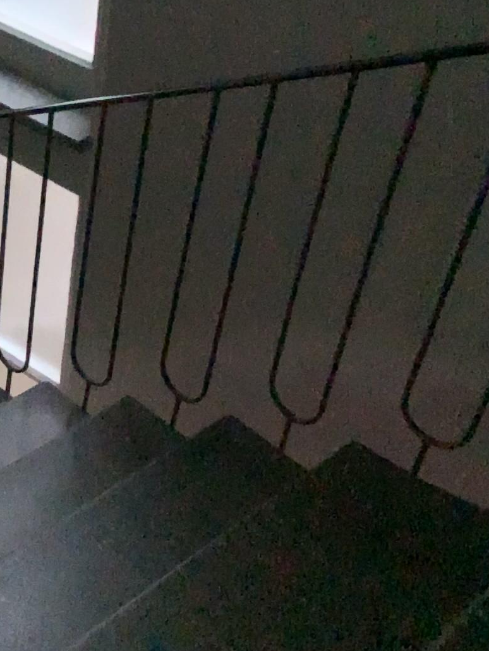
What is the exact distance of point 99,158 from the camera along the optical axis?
8.94 ft

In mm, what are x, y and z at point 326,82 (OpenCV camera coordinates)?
(180, -529, 2177)

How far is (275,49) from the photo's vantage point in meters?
2.30

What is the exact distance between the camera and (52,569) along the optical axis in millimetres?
1883

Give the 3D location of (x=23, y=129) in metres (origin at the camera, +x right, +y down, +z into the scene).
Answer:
(-0.68, -0.60, 3.05)

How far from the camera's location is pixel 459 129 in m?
2.12

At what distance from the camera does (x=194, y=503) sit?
2032 mm

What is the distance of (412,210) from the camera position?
2229 mm

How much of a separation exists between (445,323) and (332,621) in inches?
35.3

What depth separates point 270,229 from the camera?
2.41m

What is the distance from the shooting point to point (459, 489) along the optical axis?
98.7 inches

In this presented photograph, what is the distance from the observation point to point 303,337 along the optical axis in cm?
251

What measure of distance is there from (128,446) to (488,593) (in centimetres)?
90

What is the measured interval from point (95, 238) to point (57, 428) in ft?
1.95

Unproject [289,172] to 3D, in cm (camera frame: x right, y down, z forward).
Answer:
(10, -36, 235)
